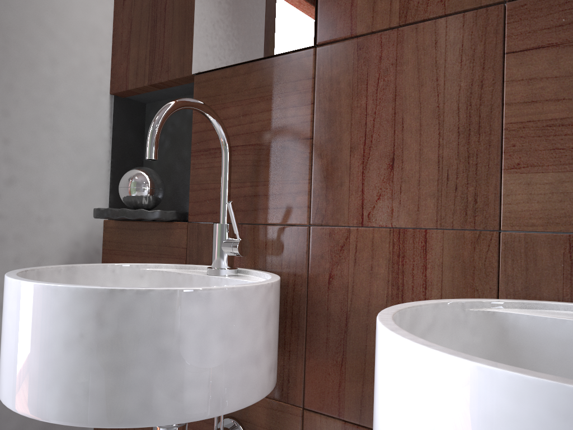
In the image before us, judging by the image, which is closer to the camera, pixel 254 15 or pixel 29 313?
pixel 29 313

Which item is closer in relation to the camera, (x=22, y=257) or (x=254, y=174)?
(x=254, y=174)

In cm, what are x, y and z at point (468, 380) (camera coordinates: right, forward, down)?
(11, 31, 10)

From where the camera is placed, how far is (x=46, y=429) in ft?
3.74

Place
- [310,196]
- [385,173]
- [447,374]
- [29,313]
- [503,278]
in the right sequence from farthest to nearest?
[310,196]
[385,173]
[503,278]
[29,313]
[447,374]

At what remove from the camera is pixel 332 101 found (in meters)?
0.85

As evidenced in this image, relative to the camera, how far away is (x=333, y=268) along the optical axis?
0.84m

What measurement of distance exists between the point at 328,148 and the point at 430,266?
27cm

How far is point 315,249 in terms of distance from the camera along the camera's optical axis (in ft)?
2.82

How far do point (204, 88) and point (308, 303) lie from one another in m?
0.51

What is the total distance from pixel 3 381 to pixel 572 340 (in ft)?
2.31

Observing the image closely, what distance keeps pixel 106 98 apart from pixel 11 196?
1.11 ft

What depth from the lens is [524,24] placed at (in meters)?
0.67

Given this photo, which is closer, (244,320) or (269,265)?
(244,320)

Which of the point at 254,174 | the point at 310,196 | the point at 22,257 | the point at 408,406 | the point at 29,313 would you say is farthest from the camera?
the point at 22,257

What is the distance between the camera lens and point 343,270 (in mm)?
824

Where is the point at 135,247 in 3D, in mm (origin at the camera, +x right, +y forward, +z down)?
(-355, 1167, 76)

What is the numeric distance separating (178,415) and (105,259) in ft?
2.36

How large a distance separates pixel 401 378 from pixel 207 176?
74 cm

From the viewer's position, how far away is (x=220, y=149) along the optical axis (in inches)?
39.8

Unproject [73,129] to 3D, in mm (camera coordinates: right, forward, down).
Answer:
(-509, 1185, -205)

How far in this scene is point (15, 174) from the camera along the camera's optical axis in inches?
42.5

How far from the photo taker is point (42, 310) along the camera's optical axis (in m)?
0.61
